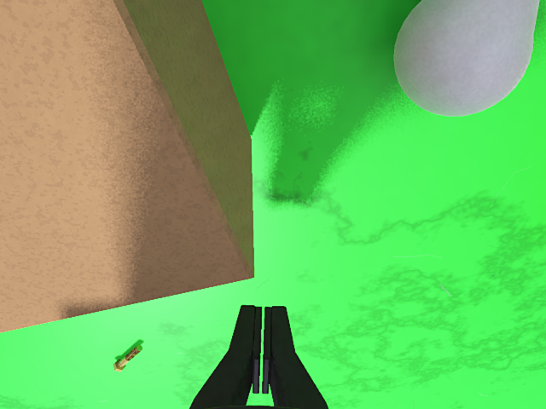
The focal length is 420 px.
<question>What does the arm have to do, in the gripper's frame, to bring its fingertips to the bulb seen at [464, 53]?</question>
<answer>About 3.9 centimetres to the right, 7.8 centimetres up and 0.9 centimetres back.</answer>
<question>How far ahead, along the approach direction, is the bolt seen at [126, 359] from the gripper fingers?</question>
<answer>Estimated 3.8 centimetres.</answer>
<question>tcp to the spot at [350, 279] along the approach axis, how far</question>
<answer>3.7 centimetres ahead.</answer>
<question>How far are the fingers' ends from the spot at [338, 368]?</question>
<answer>It measures 10.1 centimetres.</answer>
